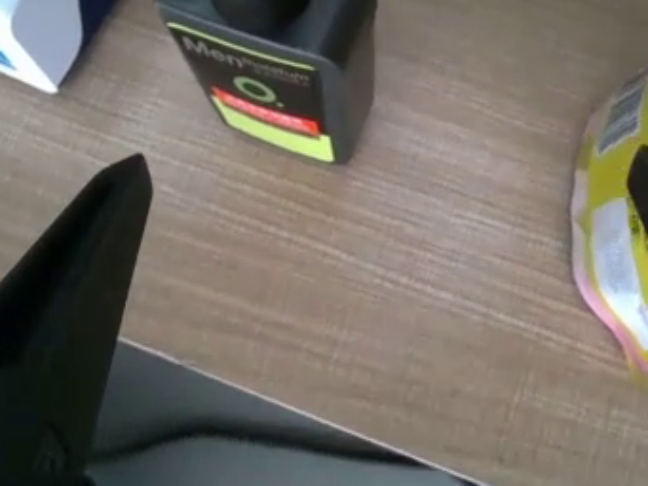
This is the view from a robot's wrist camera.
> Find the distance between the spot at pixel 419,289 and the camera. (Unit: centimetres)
Around 24.7 centimetres.
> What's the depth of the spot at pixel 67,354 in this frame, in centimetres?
I'd say 8.1 centimetres.
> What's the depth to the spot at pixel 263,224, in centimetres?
The spot at pixel 263,224 sits about 25.7 centimetres away.
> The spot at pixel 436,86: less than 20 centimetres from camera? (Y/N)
N
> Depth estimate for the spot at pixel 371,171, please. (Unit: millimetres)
The camera is 257 millimetres from the spot at pixel 371,171.
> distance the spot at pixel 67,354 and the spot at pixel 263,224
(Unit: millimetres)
Around 178 millimetres.
